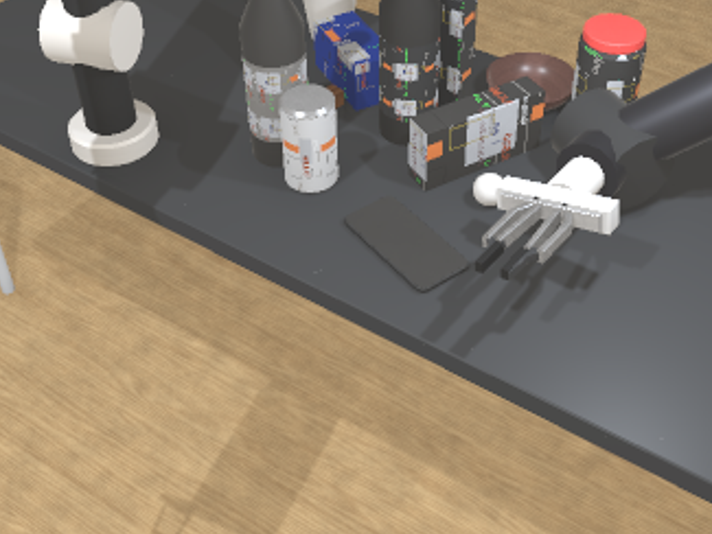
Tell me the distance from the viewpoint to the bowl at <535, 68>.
139.8 cm.

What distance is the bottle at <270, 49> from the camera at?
115.3 cm.

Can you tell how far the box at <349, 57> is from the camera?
132.3 cm.

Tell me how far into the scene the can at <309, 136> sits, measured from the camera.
117.4 cm.

